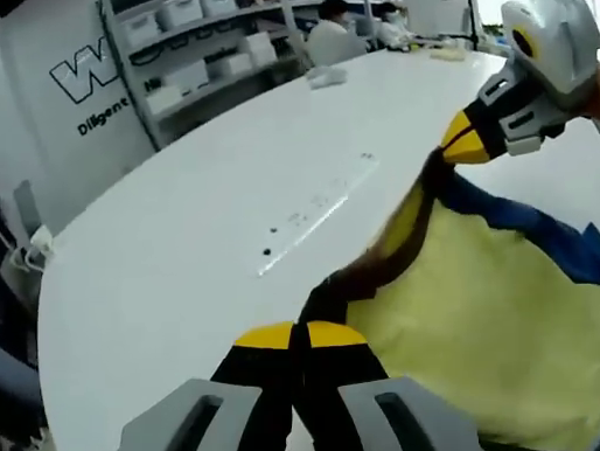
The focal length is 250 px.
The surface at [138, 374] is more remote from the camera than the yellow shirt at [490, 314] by thirty-eight millimetres.
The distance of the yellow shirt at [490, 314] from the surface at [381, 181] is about two hundred thirty-one millimetres.
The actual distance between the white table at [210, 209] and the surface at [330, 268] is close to two hundred twenty-one millimetres.
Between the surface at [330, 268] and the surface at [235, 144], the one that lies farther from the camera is the surface at [235, 144].
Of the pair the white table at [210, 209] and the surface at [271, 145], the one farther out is the surface at [271, 145].
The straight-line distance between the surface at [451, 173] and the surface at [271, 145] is three hundred fifty-nine millimetres.
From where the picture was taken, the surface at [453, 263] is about two hundred three millimetres away.
